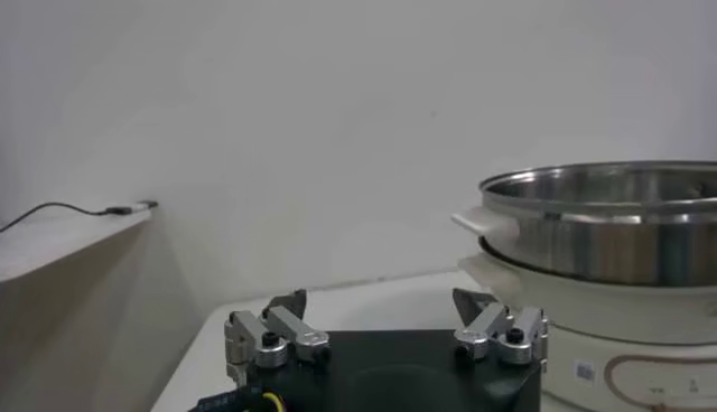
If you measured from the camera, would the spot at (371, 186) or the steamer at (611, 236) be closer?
the steamer at (611, 236)

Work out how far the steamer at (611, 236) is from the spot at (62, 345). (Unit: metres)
0.931 m

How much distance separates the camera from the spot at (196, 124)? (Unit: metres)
0.670 m

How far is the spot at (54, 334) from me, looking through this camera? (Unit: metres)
0.710 m

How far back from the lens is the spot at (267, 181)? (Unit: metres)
0.704 m

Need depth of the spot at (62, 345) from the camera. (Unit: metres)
0.716 m

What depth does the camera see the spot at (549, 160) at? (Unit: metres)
0.757 m

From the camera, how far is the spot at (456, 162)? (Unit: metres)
0.736 m

